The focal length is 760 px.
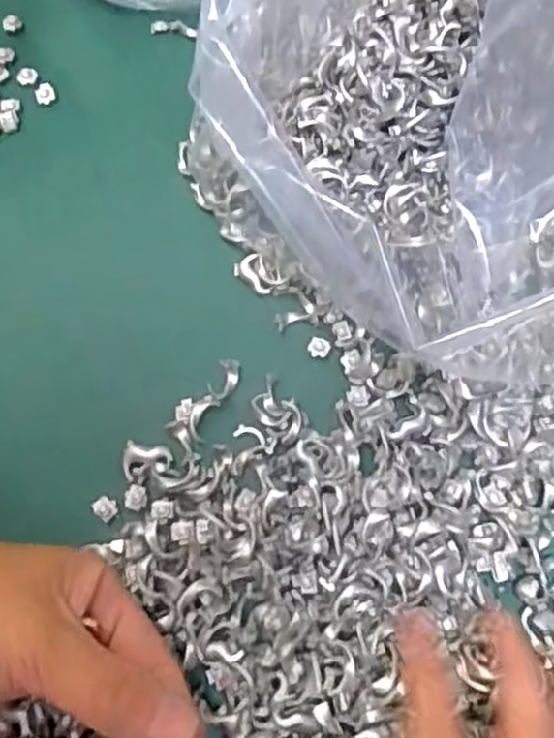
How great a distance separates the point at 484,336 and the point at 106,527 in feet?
0.573

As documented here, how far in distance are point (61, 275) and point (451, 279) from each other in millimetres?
178

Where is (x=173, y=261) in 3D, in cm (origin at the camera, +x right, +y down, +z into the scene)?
(-4.7, -5.1, 34.8)

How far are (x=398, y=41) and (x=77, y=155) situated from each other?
168 mm

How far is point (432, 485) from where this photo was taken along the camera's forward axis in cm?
31.7

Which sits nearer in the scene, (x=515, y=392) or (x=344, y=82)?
(x=344, y=82)

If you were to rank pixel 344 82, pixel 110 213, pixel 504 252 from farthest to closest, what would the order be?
pixel 110 213 → pixel 504 252 → pixel 344 82

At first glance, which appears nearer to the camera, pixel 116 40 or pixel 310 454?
pixel 310 454

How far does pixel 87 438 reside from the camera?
32.7 cm

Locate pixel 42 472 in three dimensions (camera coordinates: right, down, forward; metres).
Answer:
(-0.095, 0.039, 0.322)

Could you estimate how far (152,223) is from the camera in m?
0.354

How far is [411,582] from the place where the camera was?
30.2 cm

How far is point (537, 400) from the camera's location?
32.1 centimetres

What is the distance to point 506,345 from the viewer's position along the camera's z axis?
33.0cm

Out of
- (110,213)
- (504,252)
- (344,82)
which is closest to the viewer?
(344,82)

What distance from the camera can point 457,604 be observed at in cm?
30.2

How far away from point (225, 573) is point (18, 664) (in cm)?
9.3

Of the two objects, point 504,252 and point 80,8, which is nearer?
point 504,252

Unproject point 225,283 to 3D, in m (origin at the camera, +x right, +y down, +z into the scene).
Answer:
(-0.023, -0.041, 0.344)

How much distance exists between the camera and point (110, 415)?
0.329 m

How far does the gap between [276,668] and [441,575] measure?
0.228 ft

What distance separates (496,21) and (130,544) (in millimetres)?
268

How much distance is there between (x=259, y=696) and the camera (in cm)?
29.6
